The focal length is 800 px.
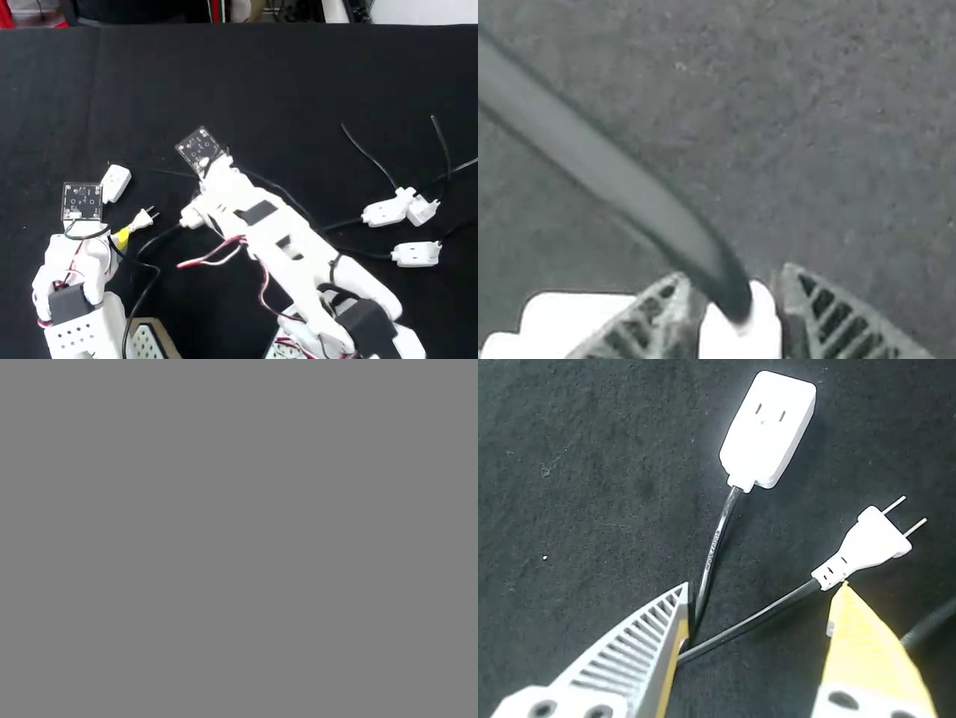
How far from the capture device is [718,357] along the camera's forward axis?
11.6cm

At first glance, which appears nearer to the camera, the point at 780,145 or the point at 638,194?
the point at 638,194

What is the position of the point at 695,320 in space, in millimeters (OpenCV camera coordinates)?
(-3, 21, 119)

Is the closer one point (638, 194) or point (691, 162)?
point (638, 194)

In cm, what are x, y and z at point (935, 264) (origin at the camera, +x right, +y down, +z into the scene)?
(4.5, 1.7, 16.0)

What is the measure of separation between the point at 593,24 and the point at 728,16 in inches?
1.11

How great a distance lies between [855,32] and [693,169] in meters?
0.05

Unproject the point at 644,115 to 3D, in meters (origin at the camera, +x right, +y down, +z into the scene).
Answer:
(-0.015, -0.013, 0.166)

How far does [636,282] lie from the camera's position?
0.16 metres

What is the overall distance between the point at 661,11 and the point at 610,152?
0.09 metres

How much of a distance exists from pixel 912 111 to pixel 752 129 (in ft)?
0.11

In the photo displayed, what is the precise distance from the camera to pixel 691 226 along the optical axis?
0.308ft

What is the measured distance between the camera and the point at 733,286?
10.1 cm

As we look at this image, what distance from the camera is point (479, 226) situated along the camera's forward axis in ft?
0.53

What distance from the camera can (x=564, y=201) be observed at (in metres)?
0.16

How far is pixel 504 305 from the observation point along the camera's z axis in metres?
0.16

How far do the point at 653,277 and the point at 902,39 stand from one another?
7.3 centimetres

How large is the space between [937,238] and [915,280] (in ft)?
0.03

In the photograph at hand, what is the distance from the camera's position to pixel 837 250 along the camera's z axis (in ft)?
0.53

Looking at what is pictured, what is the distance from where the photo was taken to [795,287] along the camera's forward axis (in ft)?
0.41
